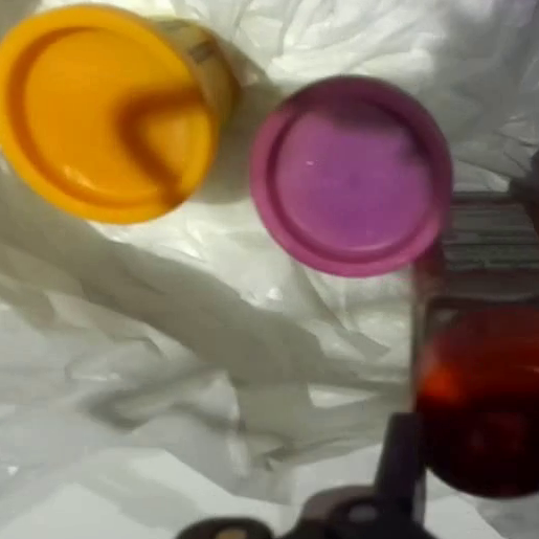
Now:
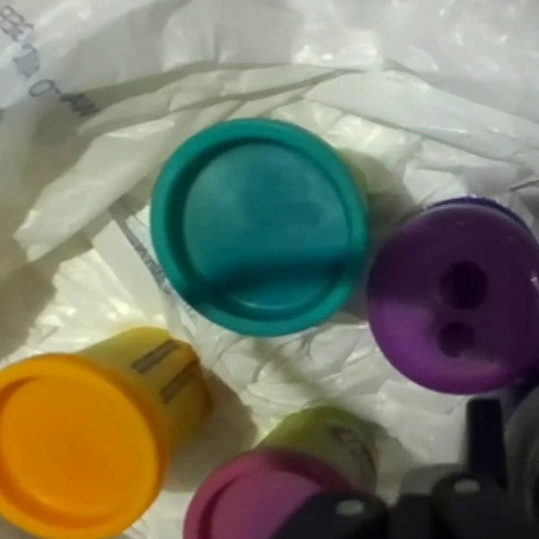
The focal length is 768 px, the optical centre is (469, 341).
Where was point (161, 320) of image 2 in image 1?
[164, 1]
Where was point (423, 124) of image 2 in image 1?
out of view
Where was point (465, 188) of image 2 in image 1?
out of view
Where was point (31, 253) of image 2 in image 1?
out of view
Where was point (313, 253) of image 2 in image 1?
out of view
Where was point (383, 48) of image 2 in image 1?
out of view
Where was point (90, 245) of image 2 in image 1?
out of view
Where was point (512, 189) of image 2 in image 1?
out of view
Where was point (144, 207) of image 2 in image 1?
out of view
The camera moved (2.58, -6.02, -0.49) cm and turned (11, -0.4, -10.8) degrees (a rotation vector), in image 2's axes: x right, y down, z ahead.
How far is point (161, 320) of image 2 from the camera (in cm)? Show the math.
Same point in image 1: (164, 1)
Lens distortion: small
With the camera's turn undone = (164, 1) rotated by (-11, 0.4, 10.8) degrees = (242, 119)
Disparity in y = 119 - 320 = -201 px
Pixels from centre = 119 - 341 = -222 px
Depth = (focal length * move down - pixels from centre * move ahead) / disparity = (768 * (-6.02) - (-222) * (-0.49)) / (-201) = (-4623.36 - 108.78) / (-201) = -4732.14 / (-201) = 23.5 cm
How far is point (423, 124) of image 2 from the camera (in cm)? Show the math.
Same point in image 1: out of view, so can't triangulate
Estimated depth ≈ 20.1 cm
